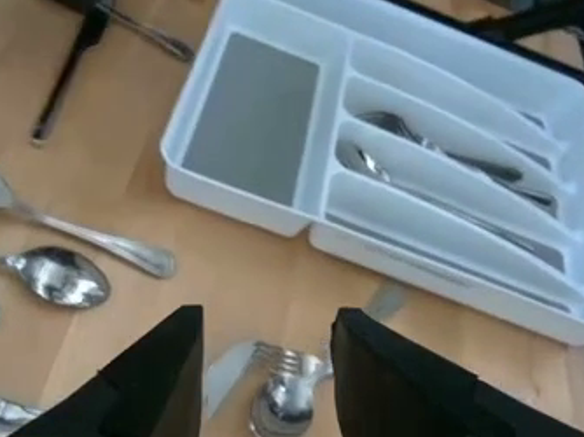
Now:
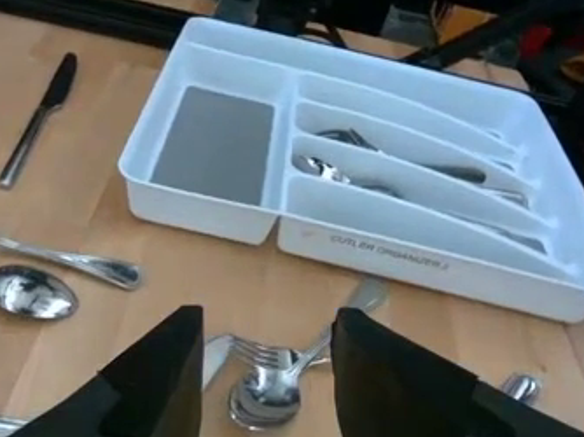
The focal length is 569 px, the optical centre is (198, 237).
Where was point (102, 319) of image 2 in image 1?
[133, 309]
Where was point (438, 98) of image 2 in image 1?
[490, 79]
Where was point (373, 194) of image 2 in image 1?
[409, 199]
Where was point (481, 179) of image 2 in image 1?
[516, 177]
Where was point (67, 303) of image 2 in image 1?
[99, 289]
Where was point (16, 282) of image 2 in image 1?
[49, 264]
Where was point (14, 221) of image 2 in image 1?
[48, 187]
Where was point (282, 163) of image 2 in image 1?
[324, 149]
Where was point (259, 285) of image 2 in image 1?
[285, 282]
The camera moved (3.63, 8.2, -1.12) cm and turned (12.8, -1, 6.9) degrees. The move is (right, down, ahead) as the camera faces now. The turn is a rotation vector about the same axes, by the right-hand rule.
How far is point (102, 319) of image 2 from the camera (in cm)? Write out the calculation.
Match in image 1: (133, 309)
Lens distortion: small
Without the rotation = (133, 309) rotated by (-12.8, 1, -6.9) degrees = (157, 451)
Shift in y = 451 - 319 = 132 px
Pixels from centre = 451 - 237 = 214 px
Depth = (focal length * move down - pixels from centre * move ahead) / shift = (569 * 8.2 - 214 * (-1.12)) / 132 = (4665.8 - (-239.68)) / 132 = 4905.48 / 132 = 37.2 cm
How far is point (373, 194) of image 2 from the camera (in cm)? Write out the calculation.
Match in image 1: (409, 199)
Lens distortion: small
Without the rotation = (409, 199) rotated by (-12.8, 1, -6.9) degrees = (423, 301)
Shift in y = 301 - 194 = 107 px
Pixels from centre = 301 - 237 = 64 px
Depth = (focal length * move down - pixels from centre * move ahead) / shift = (569 * 8.2 - 64 * (-1.12)) / 107 = (4665.8 - (-71.68)) / 107 = 4737.48 / 107 = 44.3 cm
